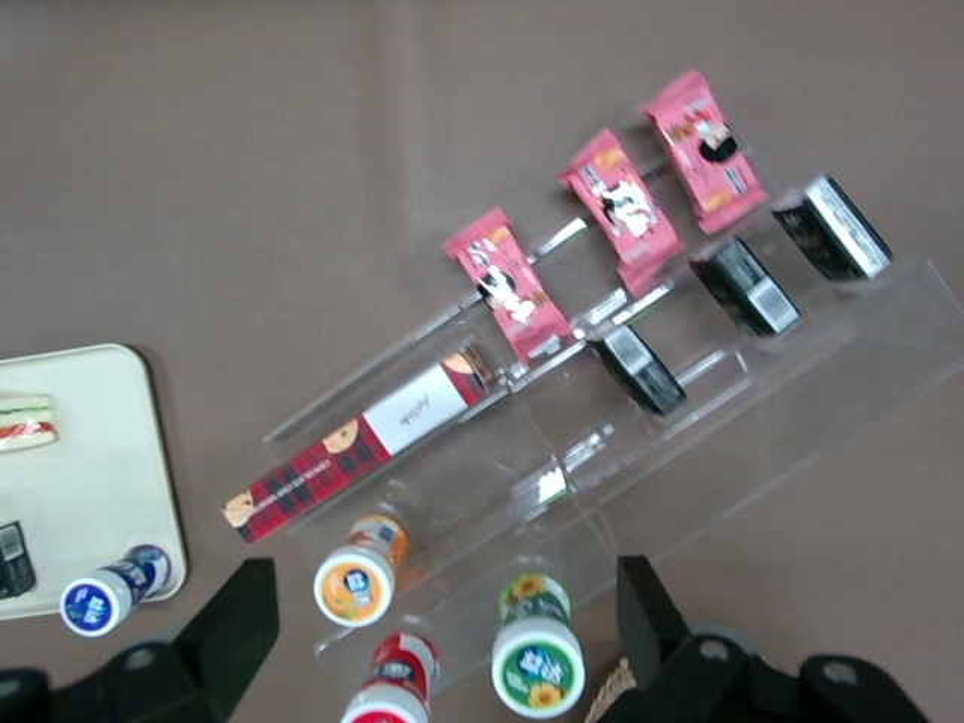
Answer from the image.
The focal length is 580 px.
Q1. Operator question: is the small round cups @ column 354, row 579 on the right of the gripper? True or false?
A1. false

Q2. Could you tell me how far to the left or right the pink snack packets @ column 603, row 204 is from the fingers?
A2. 10.1 cm right

Q3. What's the camera depth reading for the small round cups @ column 354, row 579?
A3. approx. 40.3 cm

Q4. Operator here: in the gripper camera, should I jog up or down to aim at the pink snack packets @ column 603, row 204?
A4. up

